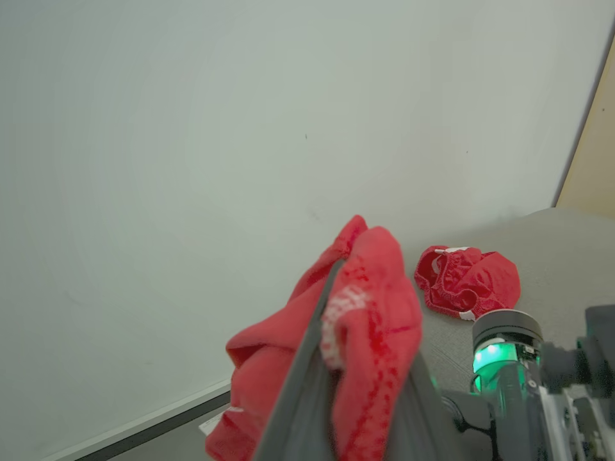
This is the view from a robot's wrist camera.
Estimate the distance between the camera and the point at (x=171, y=392). A rough figure will do. Answer: 26 inches
Estimate the distance between the camera and the point at (x=118, y=220). A rough figure will do. Answer: 20 inches
Estimate the distance between the camera and the point at (x=33, y=406). A rough figure will do. Answer: 21 inches
Estimate the distance between the camera and the point at (x=260, y=157). A rough figure will do. Answer: 23 inches
Estimate the distance between the camera and the point at (x=242, y=63). A rough figure will do. Answer: 20 inches
